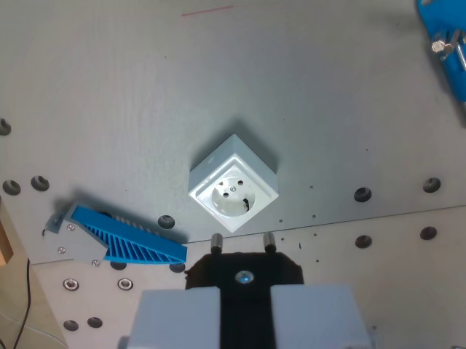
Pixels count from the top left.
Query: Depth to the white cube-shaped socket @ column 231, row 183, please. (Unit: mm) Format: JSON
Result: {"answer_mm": 414}
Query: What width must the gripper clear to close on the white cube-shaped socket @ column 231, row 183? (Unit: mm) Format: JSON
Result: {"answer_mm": 73}
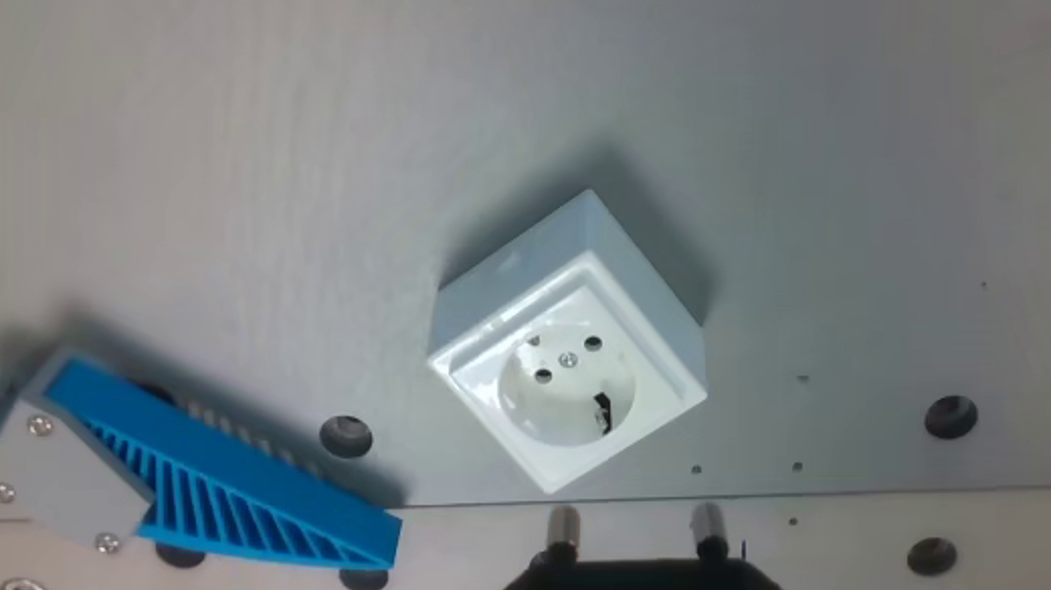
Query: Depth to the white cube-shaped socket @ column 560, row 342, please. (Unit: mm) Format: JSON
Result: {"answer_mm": 369}
